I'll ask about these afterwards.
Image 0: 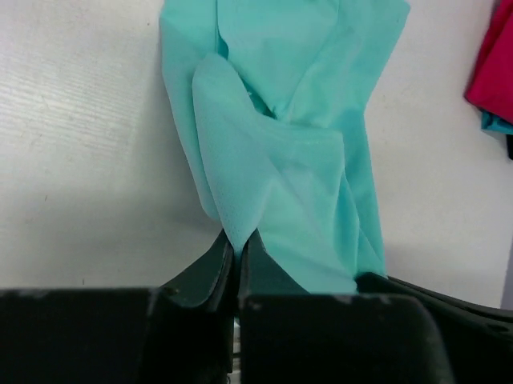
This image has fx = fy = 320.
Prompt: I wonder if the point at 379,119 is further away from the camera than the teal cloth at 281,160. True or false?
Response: true

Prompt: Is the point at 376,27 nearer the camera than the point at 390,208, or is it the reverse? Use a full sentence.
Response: Depth-wise, of the point at 376,27 and the point at 390,208, the nearer is the point at 376,27.

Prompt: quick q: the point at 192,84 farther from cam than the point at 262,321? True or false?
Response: true

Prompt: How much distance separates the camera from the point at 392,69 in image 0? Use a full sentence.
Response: From the look of it, the point at 392,69 in image 0 is 0.373 meters from the camera.

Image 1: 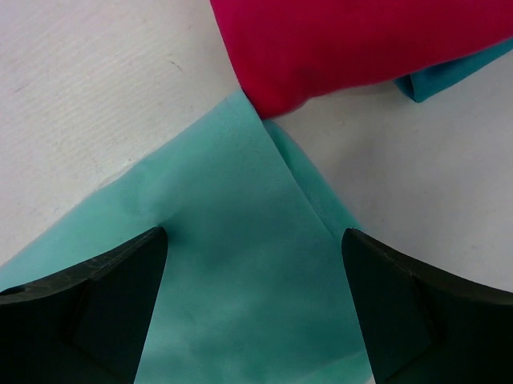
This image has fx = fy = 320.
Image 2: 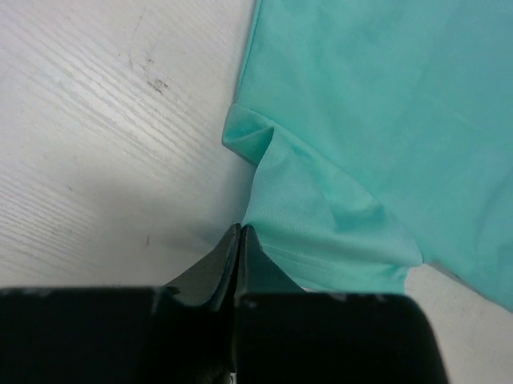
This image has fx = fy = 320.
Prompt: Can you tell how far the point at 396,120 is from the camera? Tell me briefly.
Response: The point at 396,120 sits 0.224 meters from the camera.

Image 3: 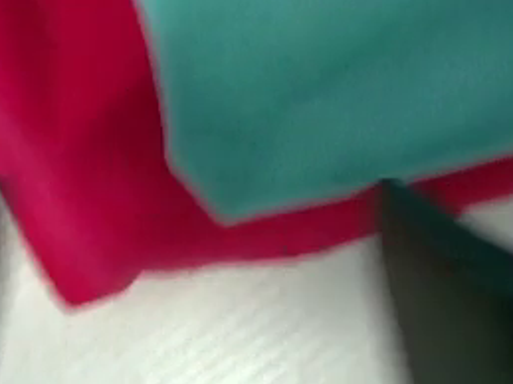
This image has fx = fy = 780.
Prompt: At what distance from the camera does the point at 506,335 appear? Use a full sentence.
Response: The picture puts the point at 506,335 at a depth of 0.079 meters.

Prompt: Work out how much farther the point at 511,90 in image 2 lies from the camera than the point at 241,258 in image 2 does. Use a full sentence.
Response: Seen from the camera, the point at 511,90 in image 2 lies further off than the point at 241,258 in image 2 by about 0.171 meters.

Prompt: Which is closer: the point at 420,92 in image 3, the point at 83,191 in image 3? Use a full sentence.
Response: In the depth comparison of the point at 420,92 in image 3 and the point at 83,191 in image 3, the closer one is the point at 420,92 in image 3.

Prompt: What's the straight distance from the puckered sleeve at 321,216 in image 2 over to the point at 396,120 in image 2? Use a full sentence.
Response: The vector from the puckered sleeve at 321,216 in image 2 to the point at 396,120 in image 2 has a length of 0.095 meters.

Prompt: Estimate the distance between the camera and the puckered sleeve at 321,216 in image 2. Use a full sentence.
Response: Along the camera's viewing axis, the puckered sleeve at 321,216 in image 2 is 0.192 meters out.

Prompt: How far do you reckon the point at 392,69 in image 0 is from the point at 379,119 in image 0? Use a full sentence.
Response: A straight line from the point at 392,69 in image 0 to the point at 379,119 in image 0 would be 0.064 meters long.

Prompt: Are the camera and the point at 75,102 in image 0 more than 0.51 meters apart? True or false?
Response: false

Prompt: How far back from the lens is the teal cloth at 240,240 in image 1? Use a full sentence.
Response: The scene depth at the teal cloth at 240,240 in image 1 is 0.152 meters.

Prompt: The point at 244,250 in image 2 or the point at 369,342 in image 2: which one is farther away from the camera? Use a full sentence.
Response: When the point at 244,250 in image 2 and the point at 369,342 in image 2 are compared by camera distance, the farther is the point at 244,250 in image 2.

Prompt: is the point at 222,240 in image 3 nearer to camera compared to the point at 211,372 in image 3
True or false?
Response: true

